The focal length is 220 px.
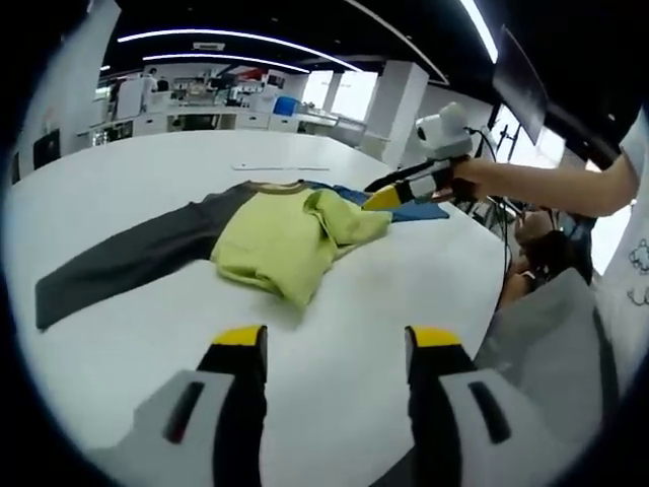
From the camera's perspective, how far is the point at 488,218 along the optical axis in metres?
1.808

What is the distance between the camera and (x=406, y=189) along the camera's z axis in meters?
0.291

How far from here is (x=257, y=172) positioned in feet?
1.567

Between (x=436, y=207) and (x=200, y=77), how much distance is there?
6.651m

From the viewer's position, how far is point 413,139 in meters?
4.741

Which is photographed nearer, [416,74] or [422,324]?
[422,324]

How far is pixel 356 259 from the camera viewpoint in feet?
0.992

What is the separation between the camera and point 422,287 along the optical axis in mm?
288

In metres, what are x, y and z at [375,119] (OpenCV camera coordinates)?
(0.932, -2.674, 4.209)

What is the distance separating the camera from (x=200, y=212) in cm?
28.3

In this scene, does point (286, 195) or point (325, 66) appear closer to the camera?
point (286, 195)

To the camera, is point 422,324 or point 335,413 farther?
point 422,324

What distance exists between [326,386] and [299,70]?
8207 mm

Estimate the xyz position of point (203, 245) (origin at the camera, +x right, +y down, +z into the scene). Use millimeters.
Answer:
(-162, 8, 229)

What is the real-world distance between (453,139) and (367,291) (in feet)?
0.776

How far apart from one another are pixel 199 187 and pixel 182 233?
6.56 inches

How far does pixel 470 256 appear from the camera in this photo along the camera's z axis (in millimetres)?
426

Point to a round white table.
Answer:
(122, 168)
